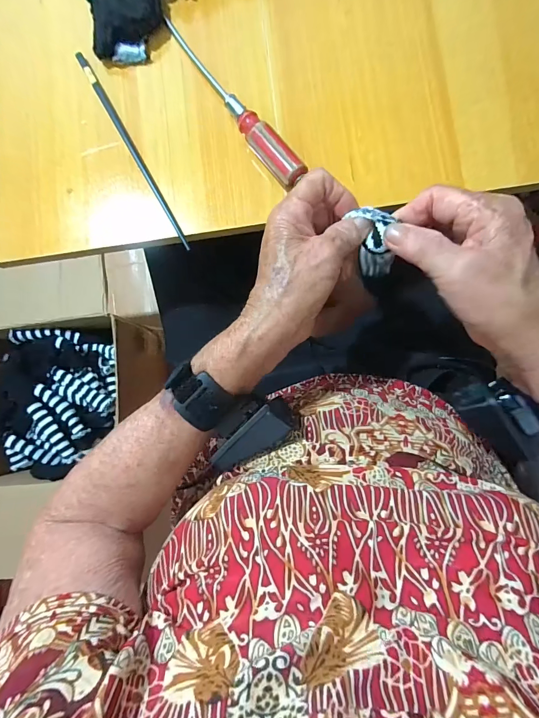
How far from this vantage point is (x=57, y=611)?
19.5 centimetres

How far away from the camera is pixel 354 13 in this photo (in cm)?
32.5

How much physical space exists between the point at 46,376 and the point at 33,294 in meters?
0.164

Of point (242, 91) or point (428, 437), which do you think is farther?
point (242, 91)

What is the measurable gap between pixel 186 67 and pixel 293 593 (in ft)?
1.474

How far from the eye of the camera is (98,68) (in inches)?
13.71

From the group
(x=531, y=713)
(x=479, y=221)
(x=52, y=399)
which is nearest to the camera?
(x=531, y=713)

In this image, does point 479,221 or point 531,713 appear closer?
point 531,713

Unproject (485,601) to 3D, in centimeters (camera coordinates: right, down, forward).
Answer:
(10.6, 11.9, 17.3)

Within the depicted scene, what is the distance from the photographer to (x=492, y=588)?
0.177 meters

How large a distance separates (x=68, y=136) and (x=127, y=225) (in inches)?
4.77

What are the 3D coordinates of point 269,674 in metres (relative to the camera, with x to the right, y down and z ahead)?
(0.000, 0.137, 0.156)

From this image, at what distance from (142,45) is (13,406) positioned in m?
0.584

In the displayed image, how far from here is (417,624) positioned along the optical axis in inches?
6.75

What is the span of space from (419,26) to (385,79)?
2.36 inches

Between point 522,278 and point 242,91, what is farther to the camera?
point 242,91

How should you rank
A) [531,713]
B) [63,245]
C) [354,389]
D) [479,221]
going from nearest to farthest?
[531,713] < [479,221] < [354,389] < [63,245]

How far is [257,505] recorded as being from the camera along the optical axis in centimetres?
22.2

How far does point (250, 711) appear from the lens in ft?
0.482

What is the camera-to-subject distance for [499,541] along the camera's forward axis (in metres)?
0.191

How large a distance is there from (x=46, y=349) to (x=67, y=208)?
1.133 ft

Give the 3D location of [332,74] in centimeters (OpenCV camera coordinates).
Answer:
(6.1, -27.3, 32.3)

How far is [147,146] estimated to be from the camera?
33.8 centimetres
